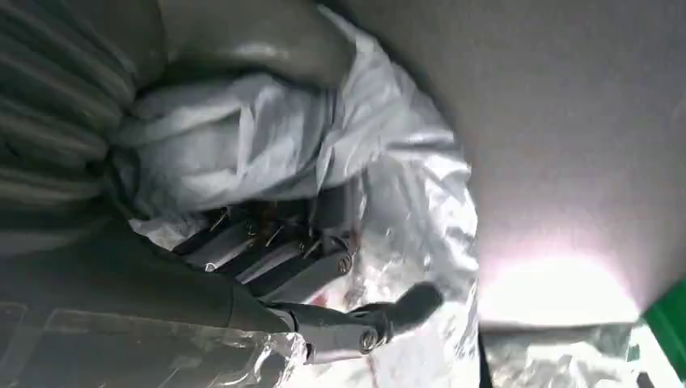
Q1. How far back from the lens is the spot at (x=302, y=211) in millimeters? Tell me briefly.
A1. 151 mm from the camera.

